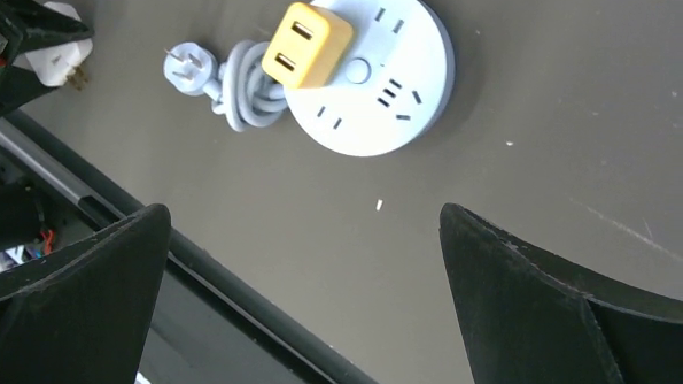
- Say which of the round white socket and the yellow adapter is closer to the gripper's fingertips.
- The yellow adapter
